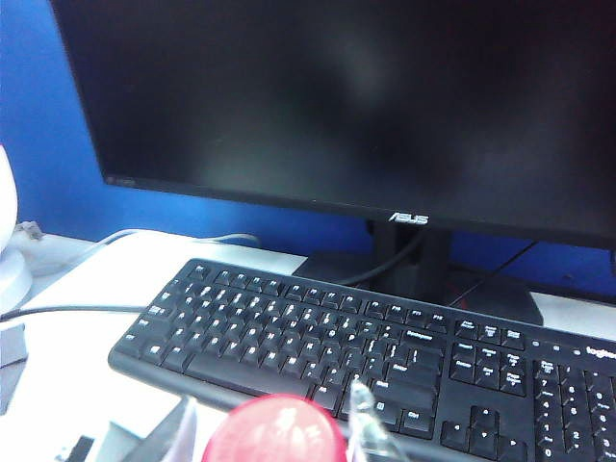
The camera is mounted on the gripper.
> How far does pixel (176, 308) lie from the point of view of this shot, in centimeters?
Maybe 44.0 centimeters.
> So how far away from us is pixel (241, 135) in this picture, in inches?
14.7 inches, roughly.
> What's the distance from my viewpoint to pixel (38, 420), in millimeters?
I'd say 357 millimeters.
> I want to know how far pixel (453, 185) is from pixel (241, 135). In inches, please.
Somewhere around 7.0 inches.
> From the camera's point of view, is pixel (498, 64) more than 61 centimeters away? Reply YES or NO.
NO.
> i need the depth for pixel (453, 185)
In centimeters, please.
Pixel (453, 185) sits about 33.6 centimeters away.
